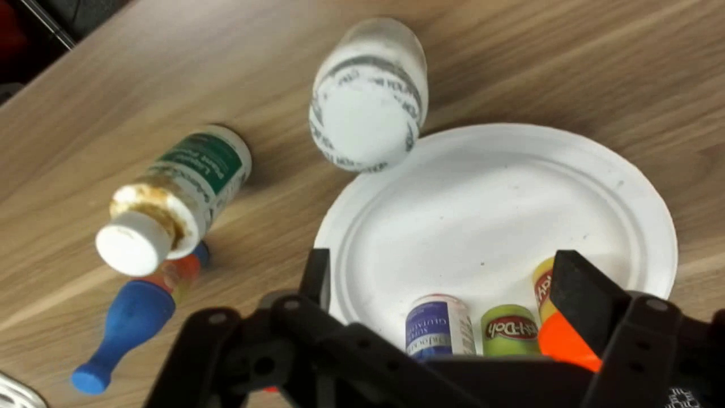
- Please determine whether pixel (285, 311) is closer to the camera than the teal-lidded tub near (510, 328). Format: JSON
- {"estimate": true}
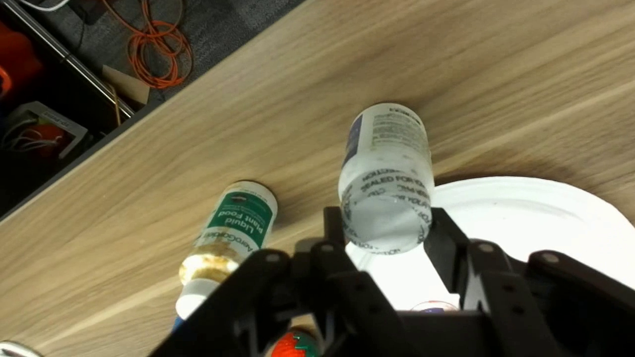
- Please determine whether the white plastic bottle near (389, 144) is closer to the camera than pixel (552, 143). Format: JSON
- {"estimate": true}
